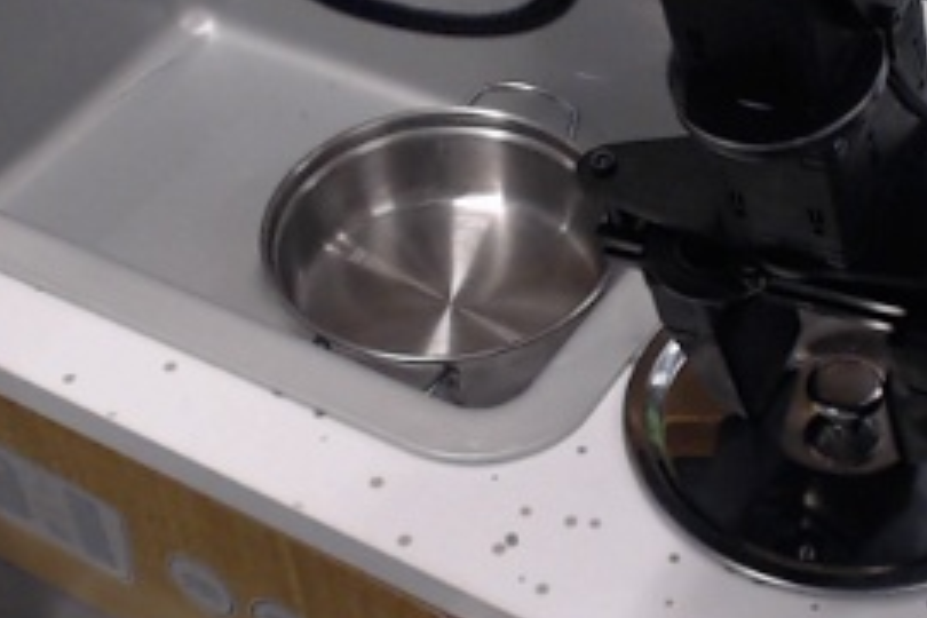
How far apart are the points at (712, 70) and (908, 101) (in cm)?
5.5
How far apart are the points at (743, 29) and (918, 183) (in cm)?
7.1
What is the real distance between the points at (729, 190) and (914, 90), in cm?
4.4
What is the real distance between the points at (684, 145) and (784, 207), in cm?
4.2
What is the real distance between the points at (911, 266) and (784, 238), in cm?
2.5
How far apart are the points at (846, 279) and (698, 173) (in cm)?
3.7
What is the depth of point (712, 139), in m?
0.372
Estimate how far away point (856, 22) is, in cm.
35.7
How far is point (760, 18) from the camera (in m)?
0.352
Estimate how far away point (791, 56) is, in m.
0.357
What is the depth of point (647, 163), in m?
0.430
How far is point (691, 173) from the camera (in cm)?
42.6
